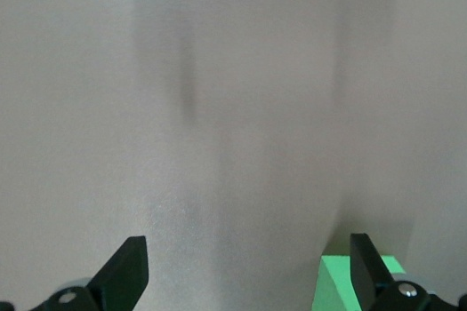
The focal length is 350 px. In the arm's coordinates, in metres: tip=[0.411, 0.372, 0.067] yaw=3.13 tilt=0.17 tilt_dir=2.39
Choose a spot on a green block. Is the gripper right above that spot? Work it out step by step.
Green block: at (335, 302)
Spot straight below the gripper: (241, 180)
Gap right in the image ≈ 0.055 m
Gap up in the image ≈ -0.069 m
Image right, in the arm's axes = (cos(yaw), sin(yaw)) = (cos(3.13), sin(3.13)) = (-1.000, 0.012)
Image up, in the arm's axes = (-sin(yaw), cos(yaw)) = (-0.012, -1.000)
Move = gap right × image right + gap up × image up = 0.055 × (-1.000, 0.012) + (-0.069) × (-0.012, -1.000) = (-0.054, 0.070) m
Target = tip + move = (0.411, 0.372) + (-0.054, 0.070) = (0.357, 0.442) m
Length of the move = √((-0.054)² + 0.070²) = 0.088 m
Lined up (within 0.02 m)? 0.088 ≥ 0.02, so no
